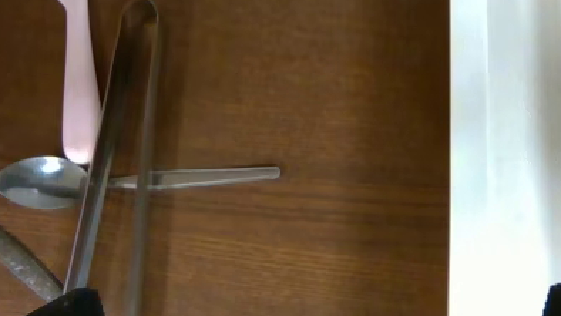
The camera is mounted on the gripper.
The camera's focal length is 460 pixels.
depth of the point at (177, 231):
10 in.
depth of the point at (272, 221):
10 in.
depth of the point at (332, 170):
10 in.
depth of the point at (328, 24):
10 in.
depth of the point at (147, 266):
10 in.
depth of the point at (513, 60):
10 in.
